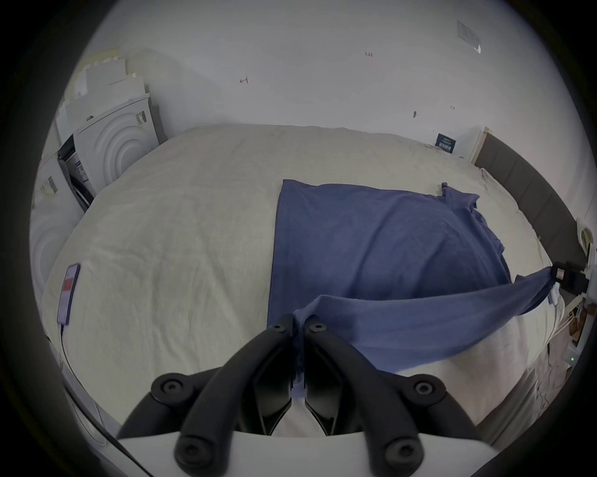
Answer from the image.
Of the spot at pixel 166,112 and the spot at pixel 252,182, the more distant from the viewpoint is the spot at pixel 166,112.
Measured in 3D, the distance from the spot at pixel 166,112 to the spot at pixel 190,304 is 128.9 centimetres.
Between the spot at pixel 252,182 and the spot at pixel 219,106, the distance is 83.2 centimetres.
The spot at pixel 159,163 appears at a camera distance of 47.6 centimetres.
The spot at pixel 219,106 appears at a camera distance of 76.6 centimetres.
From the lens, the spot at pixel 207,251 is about 26.0 centimetres away.
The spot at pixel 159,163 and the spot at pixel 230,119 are 56.9 centimetres apart.
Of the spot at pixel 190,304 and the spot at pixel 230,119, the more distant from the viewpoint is the spot at pixel 230,119.
